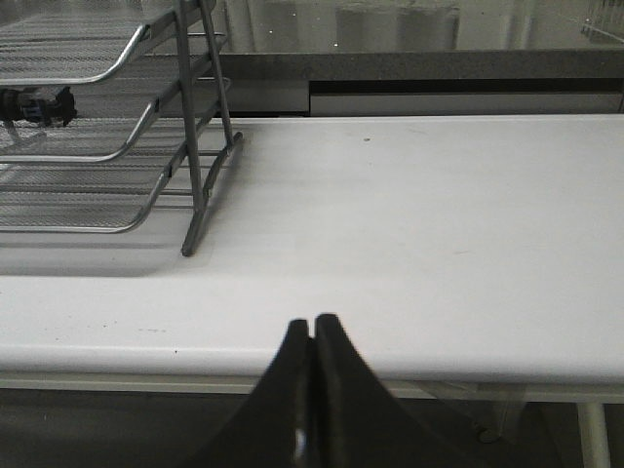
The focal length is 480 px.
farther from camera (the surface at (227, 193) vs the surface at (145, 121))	surface at (227, 193)
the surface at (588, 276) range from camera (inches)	16.0
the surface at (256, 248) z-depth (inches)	17.8
